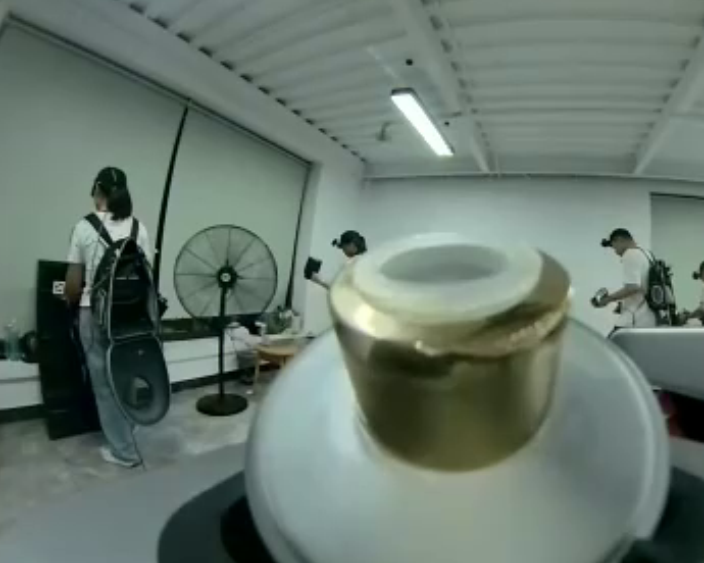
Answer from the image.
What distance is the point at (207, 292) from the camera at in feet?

7.8

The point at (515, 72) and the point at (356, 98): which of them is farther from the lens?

point at (356, 98)

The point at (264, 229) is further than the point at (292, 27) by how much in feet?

5.2

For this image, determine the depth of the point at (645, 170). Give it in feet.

8.1

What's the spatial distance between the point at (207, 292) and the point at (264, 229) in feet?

4.5

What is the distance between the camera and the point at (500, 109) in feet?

8.1

